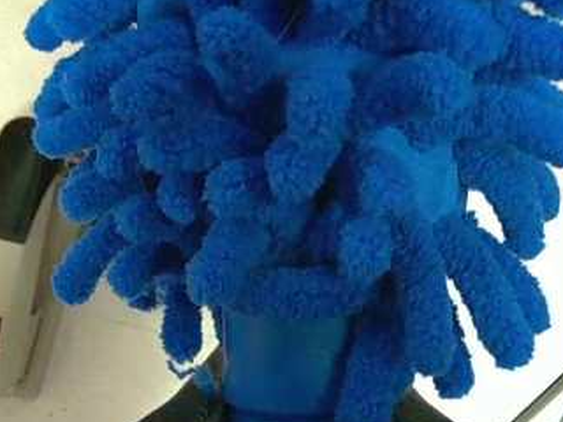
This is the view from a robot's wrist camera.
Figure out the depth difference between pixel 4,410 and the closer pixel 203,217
Approx. 27.8 centimeters.
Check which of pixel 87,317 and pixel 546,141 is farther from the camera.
Pixel 87,317.
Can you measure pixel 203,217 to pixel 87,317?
Approx. 30.6 centimeters.
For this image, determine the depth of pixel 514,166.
Approx. 10.7 centimeters.
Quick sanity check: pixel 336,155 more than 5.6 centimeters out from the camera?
Yes.
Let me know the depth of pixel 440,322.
Approx. 9.5 centimeters.
